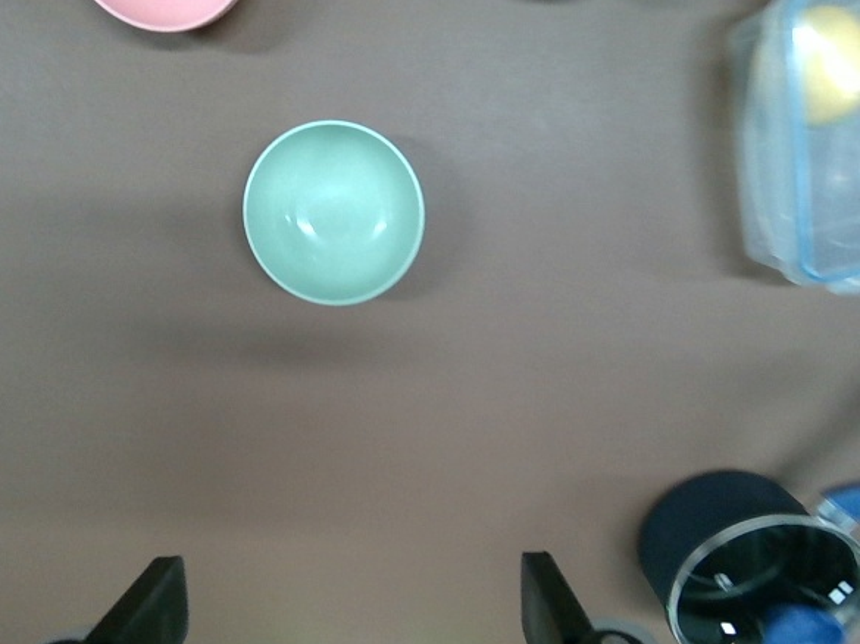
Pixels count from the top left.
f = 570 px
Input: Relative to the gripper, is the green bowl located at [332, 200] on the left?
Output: Yes.
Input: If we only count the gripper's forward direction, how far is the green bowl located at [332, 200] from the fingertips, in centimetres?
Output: About 30.6 centimetres.
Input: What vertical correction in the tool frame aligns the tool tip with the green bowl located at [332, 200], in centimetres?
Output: 14.7 centimetres up.
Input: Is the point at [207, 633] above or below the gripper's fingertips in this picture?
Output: Below.
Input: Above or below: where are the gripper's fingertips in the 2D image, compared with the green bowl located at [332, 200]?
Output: Below.
